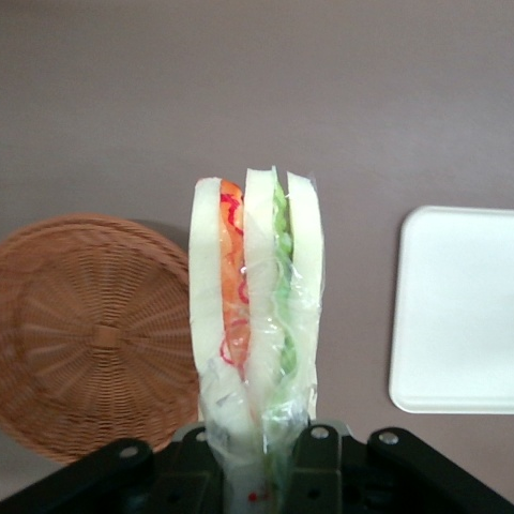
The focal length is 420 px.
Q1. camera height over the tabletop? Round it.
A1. 0.50 m

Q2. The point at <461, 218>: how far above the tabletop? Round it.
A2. 0.00 m

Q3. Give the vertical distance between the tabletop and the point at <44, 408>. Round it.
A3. 0.02 m

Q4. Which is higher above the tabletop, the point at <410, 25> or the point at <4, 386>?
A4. the point at <4, 386>

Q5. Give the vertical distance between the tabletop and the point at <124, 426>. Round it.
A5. 0.02 m

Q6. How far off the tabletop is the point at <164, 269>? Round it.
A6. 0.02 m

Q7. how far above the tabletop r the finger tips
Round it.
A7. 0.35 m

